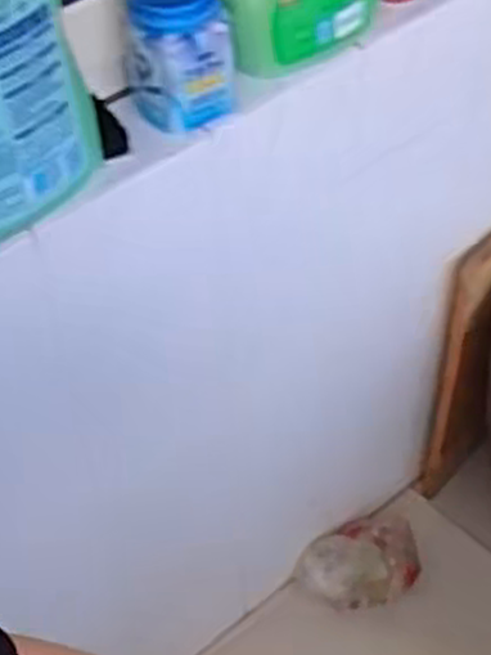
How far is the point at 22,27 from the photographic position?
2.462ft

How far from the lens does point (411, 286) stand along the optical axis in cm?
149.3

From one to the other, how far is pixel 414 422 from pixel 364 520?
0.605ft

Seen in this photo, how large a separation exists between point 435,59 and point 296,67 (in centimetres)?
23.1

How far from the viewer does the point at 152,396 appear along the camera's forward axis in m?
1.252

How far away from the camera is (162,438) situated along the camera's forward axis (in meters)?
1.321

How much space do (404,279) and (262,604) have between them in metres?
0.563

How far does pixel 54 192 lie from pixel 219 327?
398 millimetres

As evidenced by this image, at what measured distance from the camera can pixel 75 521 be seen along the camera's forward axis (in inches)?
55.18

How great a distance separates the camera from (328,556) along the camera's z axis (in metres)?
1.574

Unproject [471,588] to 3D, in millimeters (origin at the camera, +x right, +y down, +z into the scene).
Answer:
(370, 427, 1599)

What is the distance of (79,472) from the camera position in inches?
52.60

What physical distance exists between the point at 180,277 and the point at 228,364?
219mm

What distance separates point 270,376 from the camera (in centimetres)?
141.7

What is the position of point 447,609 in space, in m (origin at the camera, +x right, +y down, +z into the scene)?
(0.331, 0.458, 1.587)

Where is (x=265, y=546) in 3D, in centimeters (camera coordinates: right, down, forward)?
(3.2, 35.1, 157.6)

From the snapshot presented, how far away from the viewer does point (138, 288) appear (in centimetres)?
111.3

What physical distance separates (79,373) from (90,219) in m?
0.235
